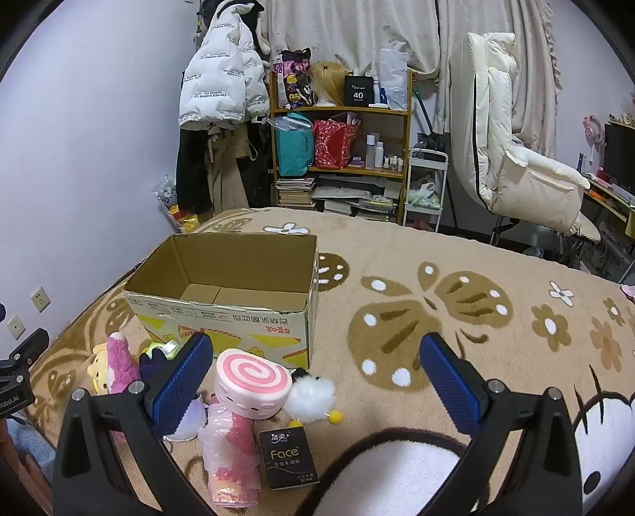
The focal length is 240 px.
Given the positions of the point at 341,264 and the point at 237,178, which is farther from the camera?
the point at 237,178

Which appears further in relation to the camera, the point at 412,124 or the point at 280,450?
the point at 412,124

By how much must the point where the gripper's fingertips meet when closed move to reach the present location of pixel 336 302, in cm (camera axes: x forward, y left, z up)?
(25.3, -3.0, -2.5)

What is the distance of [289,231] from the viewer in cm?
58.1

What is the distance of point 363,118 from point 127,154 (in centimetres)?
126.5

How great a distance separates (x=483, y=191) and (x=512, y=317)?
57.2cm

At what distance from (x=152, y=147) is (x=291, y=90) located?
2.588 ft

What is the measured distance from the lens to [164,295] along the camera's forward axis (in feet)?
1.102

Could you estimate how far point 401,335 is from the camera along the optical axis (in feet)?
1.061

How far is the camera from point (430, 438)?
0.196 m

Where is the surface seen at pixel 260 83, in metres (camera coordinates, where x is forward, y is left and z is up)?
(0.895, 0.263, 0.837)

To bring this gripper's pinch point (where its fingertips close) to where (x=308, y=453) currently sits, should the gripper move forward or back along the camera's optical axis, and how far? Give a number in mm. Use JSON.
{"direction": "forward", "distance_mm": 52}

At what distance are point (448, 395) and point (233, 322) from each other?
0.214 metres

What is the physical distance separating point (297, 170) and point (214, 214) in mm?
511

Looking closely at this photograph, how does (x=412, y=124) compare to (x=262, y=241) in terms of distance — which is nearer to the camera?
(x=262, y=241)

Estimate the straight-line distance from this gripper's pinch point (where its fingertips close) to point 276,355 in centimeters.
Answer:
16.4

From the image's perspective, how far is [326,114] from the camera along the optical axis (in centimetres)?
105.6

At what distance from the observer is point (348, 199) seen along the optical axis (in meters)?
1.257

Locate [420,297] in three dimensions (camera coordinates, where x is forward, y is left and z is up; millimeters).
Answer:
(384, -175, -58)

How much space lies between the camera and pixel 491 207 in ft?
2.336

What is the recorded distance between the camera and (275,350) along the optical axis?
0.867ft

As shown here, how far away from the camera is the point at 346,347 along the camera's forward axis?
1.024 feet

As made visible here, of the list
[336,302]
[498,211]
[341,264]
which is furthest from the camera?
[498,211]

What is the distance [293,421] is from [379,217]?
1184 millimetres

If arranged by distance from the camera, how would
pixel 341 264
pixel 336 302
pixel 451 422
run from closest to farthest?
1. pixel 451 422
2. pixel 336 302
3. pixel 341 264

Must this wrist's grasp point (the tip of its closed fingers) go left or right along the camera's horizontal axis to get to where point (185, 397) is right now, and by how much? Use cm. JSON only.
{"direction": "left", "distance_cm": 5.1}

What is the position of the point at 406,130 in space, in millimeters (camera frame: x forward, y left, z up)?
(957, -412, 612)
